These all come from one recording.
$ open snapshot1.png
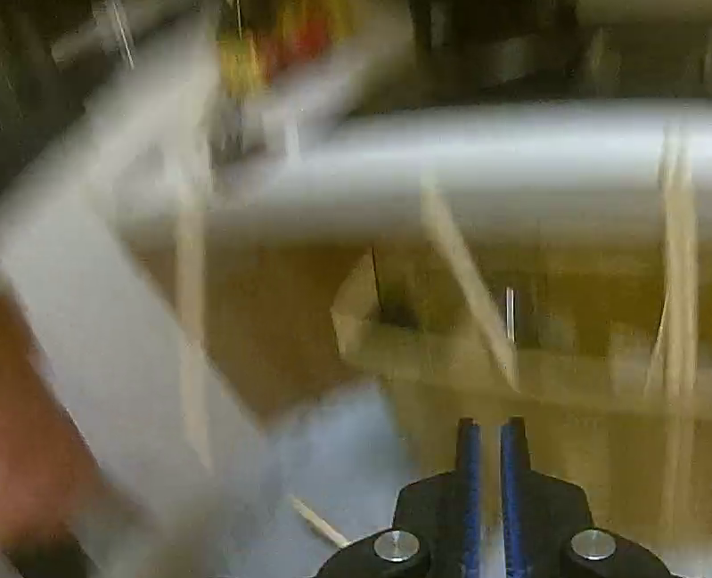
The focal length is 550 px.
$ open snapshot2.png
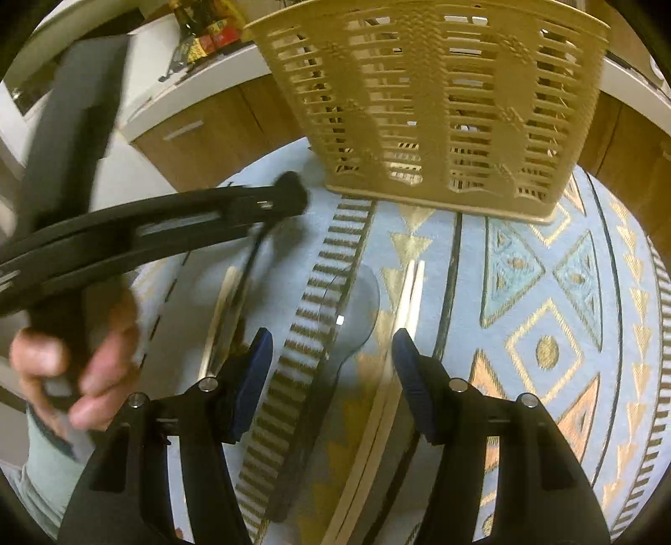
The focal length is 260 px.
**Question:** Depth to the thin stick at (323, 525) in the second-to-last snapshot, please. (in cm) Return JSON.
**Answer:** {"answer_cm": 34.4}

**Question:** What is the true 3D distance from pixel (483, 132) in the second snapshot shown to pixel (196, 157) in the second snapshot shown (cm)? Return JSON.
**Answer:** {"answer_cm": 57.6}

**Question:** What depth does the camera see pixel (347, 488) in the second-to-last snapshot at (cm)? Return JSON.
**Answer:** {"answer_cm": 35.9}

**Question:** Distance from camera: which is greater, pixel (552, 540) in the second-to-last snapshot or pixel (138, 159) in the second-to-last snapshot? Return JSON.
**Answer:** {"answer": "pixel (138, 159) in the second-to-last snapshot"}

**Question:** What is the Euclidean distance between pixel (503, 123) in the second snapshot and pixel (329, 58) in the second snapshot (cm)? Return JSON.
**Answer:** {"answer_cm": 9.0}

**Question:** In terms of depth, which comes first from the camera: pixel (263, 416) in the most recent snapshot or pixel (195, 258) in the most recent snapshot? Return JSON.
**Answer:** {"answer": "pixel (263, 416) in the most recent snapshot"}

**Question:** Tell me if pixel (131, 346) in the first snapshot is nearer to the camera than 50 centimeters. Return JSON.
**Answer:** {"answer": false}

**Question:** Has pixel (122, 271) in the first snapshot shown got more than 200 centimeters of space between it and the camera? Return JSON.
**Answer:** {"answer": false}

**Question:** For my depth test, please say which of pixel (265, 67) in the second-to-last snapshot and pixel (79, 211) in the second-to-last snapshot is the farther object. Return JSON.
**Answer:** {"answer": "pixel (265, 67) in the second-to-last snapshot"}

